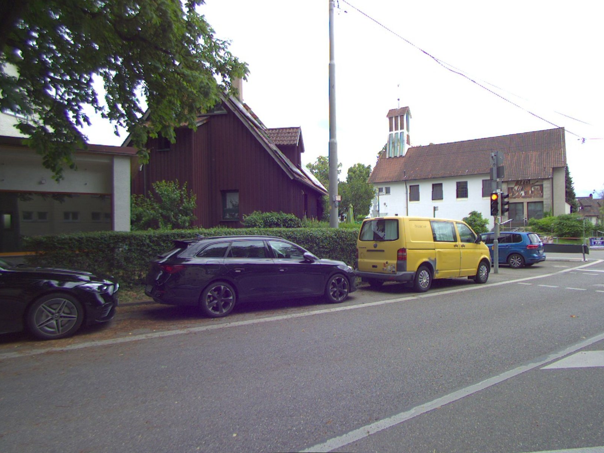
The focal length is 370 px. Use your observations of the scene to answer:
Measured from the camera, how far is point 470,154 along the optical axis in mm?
50805

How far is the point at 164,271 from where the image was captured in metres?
6.45

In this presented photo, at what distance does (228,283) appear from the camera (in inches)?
266

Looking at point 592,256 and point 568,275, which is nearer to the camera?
point 568,275

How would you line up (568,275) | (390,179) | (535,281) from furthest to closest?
(390,179)
(568,275)
(535,281)

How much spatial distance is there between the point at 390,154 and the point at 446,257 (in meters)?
51.4

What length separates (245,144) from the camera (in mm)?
17015

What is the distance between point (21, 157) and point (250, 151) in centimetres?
823

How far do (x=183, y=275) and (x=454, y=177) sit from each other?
49.6m

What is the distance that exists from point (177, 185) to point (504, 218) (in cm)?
4126

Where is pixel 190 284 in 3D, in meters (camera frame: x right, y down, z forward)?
(-1.95, 0.99, 6.60)

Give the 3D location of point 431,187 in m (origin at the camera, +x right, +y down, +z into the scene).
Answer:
(18.26, -5.31, 51.90)

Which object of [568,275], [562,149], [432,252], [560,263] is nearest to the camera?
[432,252]

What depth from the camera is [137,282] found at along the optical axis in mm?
8656

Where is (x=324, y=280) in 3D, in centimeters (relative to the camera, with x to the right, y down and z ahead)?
(48, 113, 806)

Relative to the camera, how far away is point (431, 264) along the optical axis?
390 inches

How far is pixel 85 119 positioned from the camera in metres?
8.58

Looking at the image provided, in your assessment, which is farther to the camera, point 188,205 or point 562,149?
point 562,149

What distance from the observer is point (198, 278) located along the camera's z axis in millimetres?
6540

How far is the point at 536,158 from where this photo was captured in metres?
44.7

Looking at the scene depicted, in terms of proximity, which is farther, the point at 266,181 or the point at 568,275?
the point at 266,181

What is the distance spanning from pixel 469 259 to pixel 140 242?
9.04m

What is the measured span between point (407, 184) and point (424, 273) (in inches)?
1815
